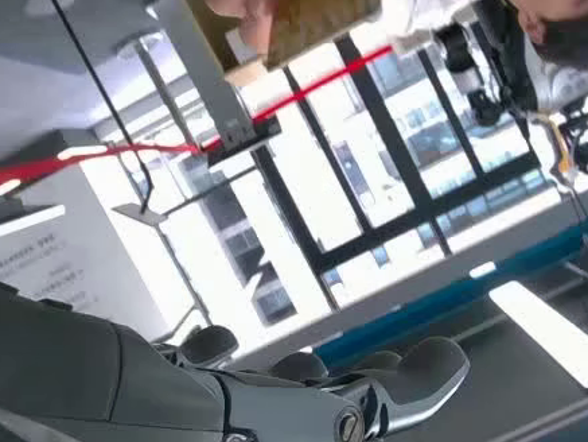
Distance of the point at x=92, y=260 from the lens? Measure in feet. Roughly is fine.
roughly 16 feet
What's the distance to the point at x=77, y=259 from the camera position? Measure in feet. Roughly is fine.
roughly 17 feet
depth of the point at x=487, y=108
Measure in feet. Roughly is fine.
roughly 7 feet
What is the direct line distance between the point at x=487, y=108 and the point at x=77, y=259? Measure in feet. Roughly is fine.
roughly 13 feet
Could you tell me how far apart the point at x=92, y=260 and the point at x=74, y=194 really are? Measure in feet. Roughly is fine.
roughly 2 feet
Is the point at x=74, y=194 in excess of 40 feet from the lens? (Y/N)
N
